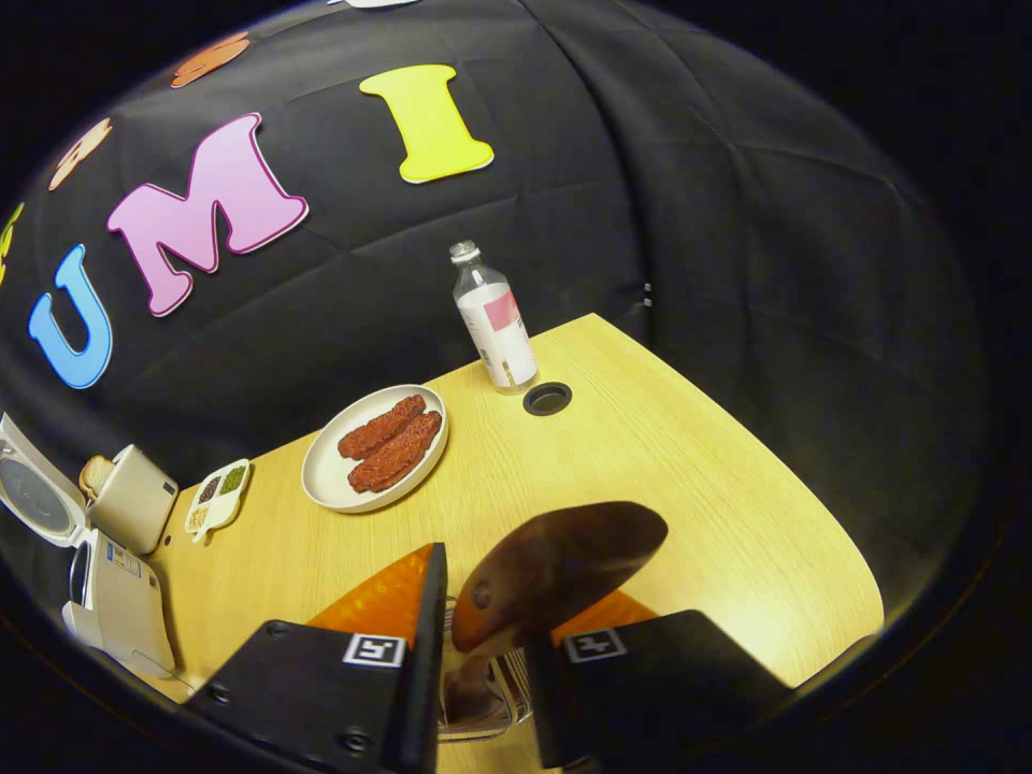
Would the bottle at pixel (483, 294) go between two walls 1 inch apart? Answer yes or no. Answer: No
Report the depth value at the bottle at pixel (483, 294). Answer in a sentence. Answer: I'd say 13.9 inches.
